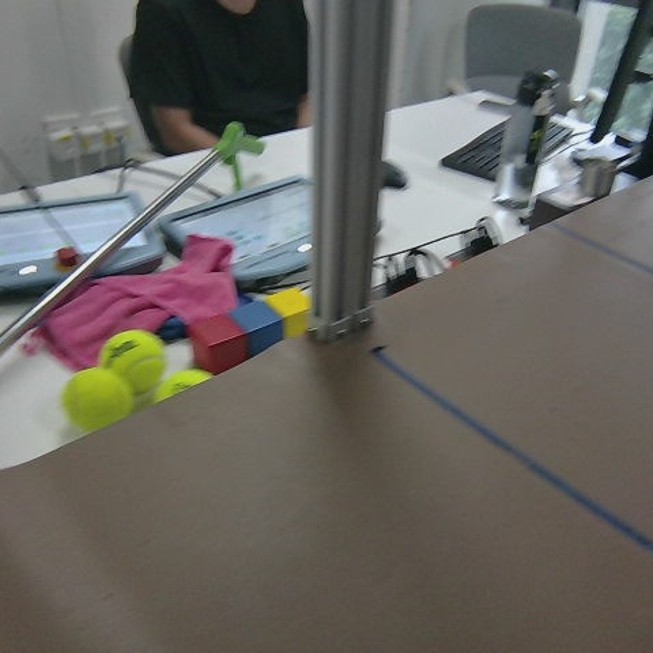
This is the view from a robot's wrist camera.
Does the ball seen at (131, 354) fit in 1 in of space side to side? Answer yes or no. No.
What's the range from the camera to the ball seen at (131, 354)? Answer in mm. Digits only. 647
